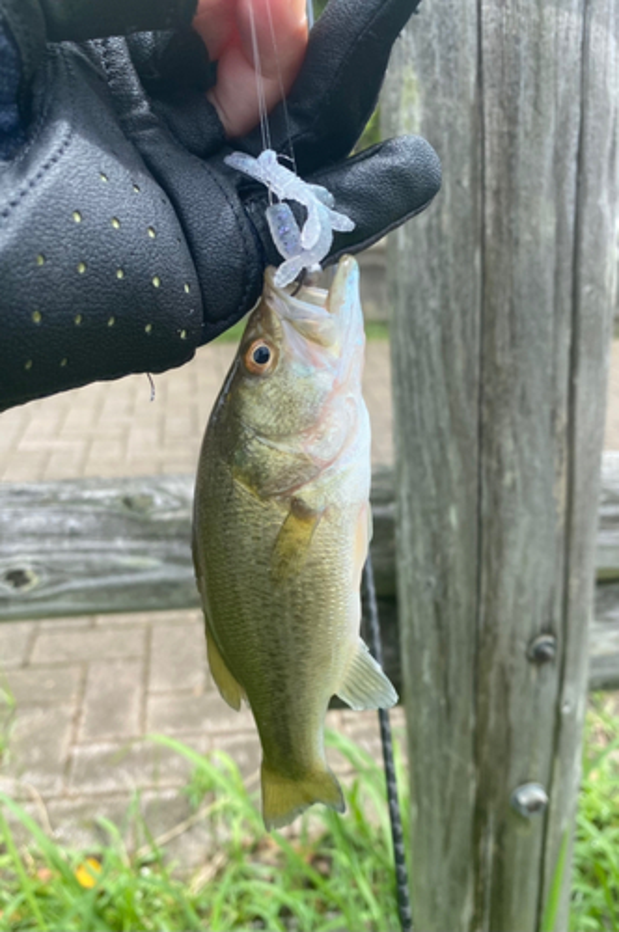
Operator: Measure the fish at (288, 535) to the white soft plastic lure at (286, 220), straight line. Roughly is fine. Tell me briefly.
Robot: About 9 cm, straight-line.
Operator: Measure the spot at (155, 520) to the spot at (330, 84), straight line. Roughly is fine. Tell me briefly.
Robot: About 20 cm, straight-line.
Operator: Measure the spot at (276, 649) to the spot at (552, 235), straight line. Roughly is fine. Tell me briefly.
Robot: About 18 cm, straight-line.
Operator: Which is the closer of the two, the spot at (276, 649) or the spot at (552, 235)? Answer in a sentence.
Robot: The closer one is the spot at (276, 649).
